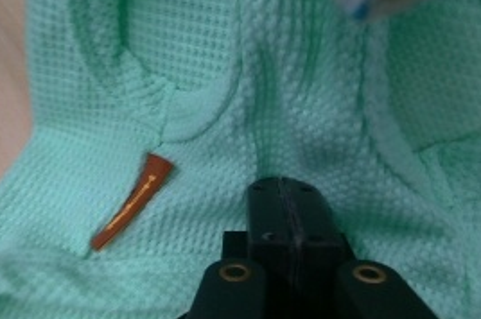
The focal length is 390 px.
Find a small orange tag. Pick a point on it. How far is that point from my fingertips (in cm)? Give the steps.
Where the fingertips would meet: pixel (270, 203), depth ≈ 11.2 cm
Small orange tag: pixel (130, 201), depth ≈ 9.7 cm
Ahead = object depth - fingertip depth = 9.7 - 11.2 = -1.5 cm
Right of the fingertips ≈ -3.6 cm
Down from the fingertips ≈ -0.1 cm
Distance = sqrt(ahead^2 + right^2 + down^2) = sqrt((-1.5)^2 + (-3.6)^2 + (-0.1)^2) = 3.9 cm
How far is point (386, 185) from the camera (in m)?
0.088
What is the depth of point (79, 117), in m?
0.126
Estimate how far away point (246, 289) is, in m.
0.063
